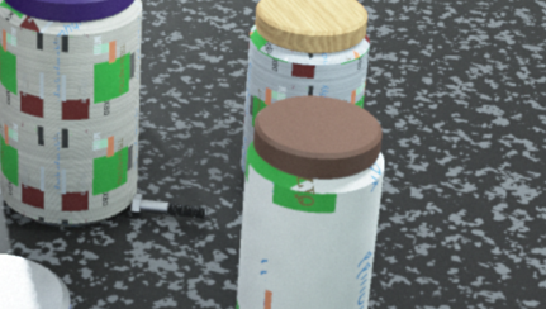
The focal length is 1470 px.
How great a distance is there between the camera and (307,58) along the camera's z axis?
894 mm

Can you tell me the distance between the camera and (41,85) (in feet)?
2.785

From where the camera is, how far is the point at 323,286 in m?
0.757

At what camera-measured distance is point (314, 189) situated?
72.9cm

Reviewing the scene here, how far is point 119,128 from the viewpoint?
88.0 centimetres

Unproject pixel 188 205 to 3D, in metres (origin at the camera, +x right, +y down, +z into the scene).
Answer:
(-0.053, 0.032, 0.914)

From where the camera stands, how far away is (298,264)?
0.750m

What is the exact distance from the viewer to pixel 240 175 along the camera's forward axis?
3.184 feet

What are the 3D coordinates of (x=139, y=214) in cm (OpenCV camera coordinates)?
(-8.3, 3.8, 91.7)

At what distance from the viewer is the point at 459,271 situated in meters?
0.890

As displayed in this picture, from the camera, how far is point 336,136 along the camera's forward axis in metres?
0.739

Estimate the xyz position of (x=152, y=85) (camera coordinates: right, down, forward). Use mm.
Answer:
(-88, -50, 1074)
